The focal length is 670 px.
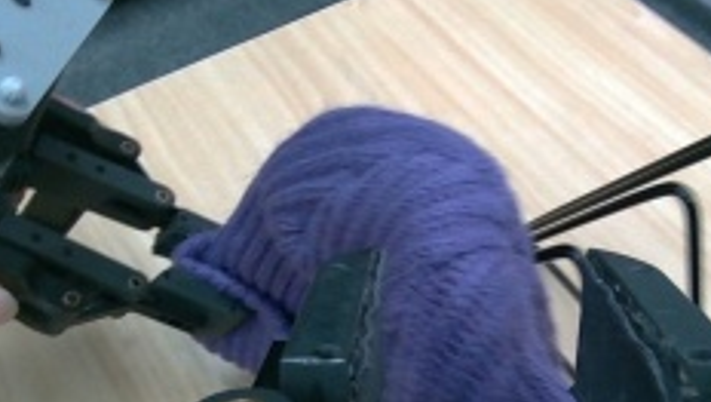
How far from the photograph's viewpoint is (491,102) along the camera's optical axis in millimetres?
417

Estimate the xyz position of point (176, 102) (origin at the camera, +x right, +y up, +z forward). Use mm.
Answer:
(-110, 60, 436)

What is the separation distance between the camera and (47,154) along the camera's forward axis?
23.4 cm

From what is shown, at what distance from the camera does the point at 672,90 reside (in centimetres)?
41.4

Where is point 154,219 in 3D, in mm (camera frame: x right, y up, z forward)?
(-75, -8, 261)

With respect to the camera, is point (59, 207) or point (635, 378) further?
point (59, 207)

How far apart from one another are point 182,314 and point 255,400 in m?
0.181

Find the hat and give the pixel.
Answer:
[452, 296]

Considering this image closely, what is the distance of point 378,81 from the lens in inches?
17.12

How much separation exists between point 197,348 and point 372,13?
26.4cm

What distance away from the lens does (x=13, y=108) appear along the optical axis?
6.51 inches

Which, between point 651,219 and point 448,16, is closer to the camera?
point 651,219

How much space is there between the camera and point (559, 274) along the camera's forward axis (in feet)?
1.104

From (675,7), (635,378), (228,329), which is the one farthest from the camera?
(675,7)

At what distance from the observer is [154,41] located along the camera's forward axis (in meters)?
1.448

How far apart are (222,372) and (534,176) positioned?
201mm

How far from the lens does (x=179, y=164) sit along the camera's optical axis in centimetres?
40.5

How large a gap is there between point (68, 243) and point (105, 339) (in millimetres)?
130
